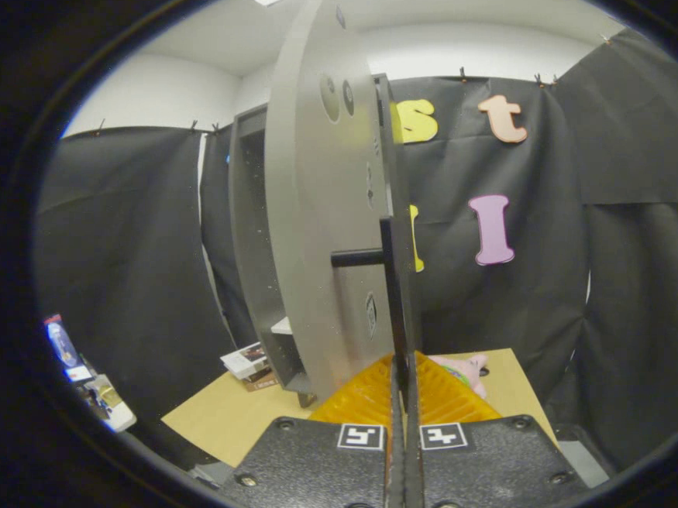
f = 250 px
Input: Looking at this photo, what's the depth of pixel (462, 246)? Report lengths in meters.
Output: 0.481
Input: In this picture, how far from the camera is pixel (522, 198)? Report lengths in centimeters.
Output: 42.4
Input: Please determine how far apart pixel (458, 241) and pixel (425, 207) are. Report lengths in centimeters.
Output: 10.7
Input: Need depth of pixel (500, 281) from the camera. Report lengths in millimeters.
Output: 462
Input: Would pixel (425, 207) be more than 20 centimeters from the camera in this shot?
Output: Yes.
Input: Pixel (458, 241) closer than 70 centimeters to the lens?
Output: Yes.
